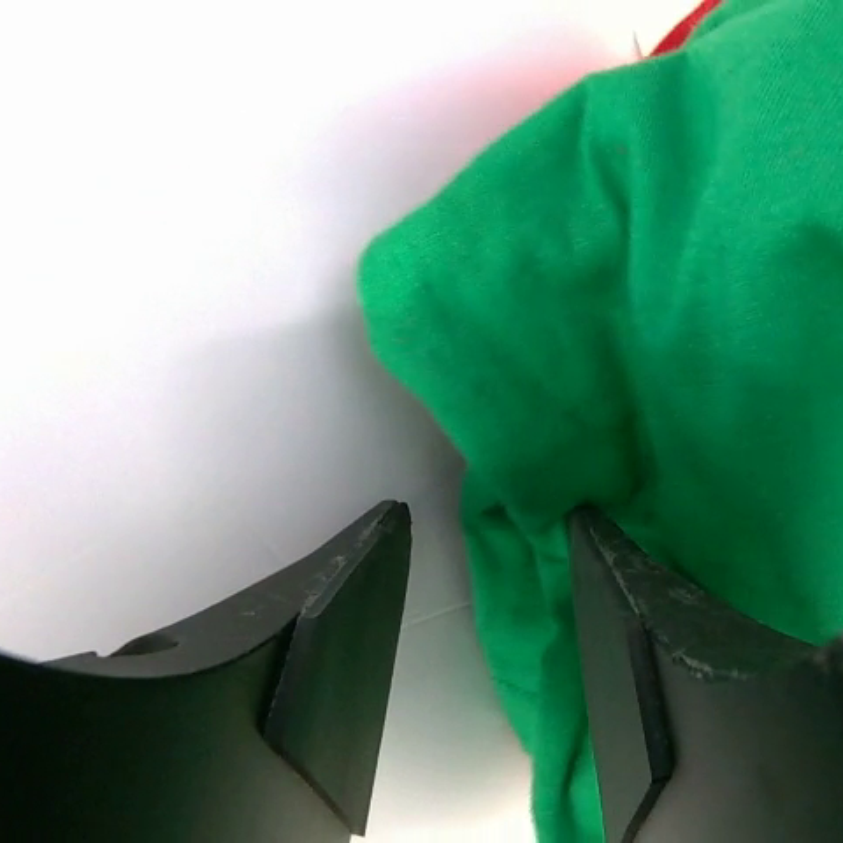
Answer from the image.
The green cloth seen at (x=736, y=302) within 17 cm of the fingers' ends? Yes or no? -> yes
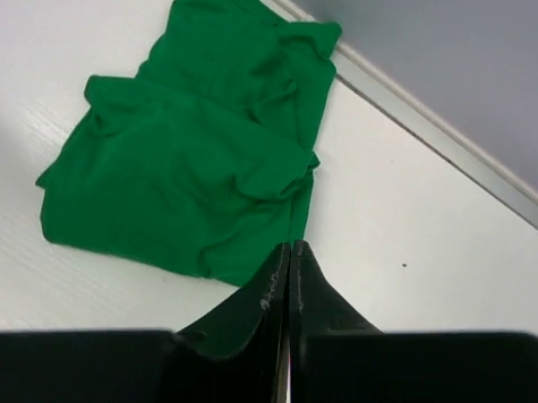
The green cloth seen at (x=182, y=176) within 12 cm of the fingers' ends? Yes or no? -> no
